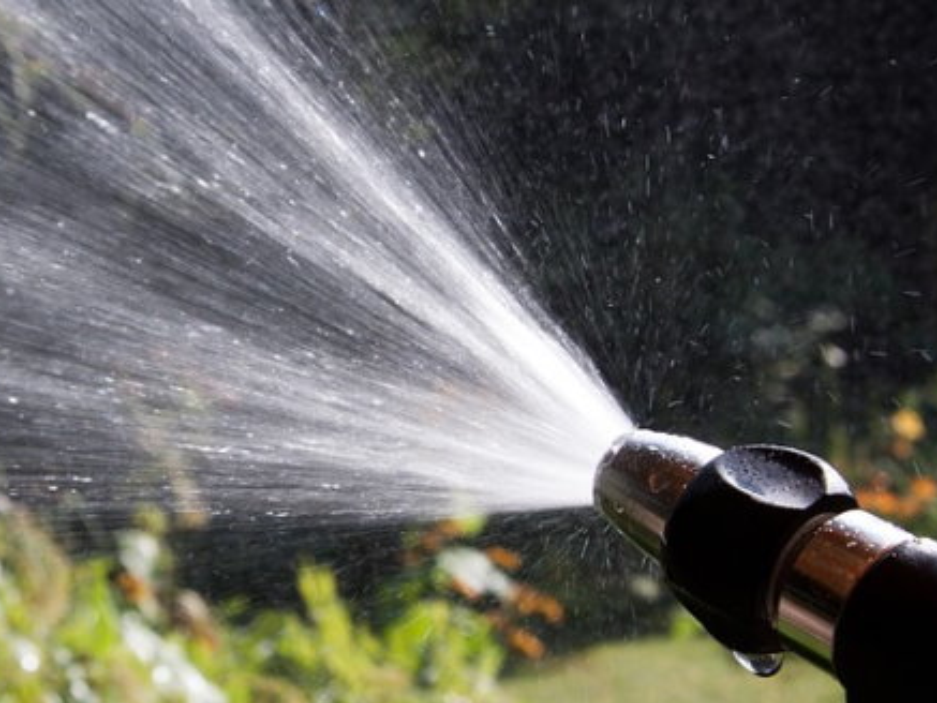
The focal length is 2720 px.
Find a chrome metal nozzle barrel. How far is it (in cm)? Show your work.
Pixel: (723, 526)
Endpoints: (610, 449), (826, 601)
Apparent span = √((826 − 610)² + (601 − 449)²) = 264 px
Physical span ≈ 5.5 cm
Distance from the camera = focal length × physical span / apparent span = 2720 × 5.5 / 264 = 56.7 cm
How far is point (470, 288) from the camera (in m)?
0.833
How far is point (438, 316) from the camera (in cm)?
83.9
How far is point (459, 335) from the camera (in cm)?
83.0
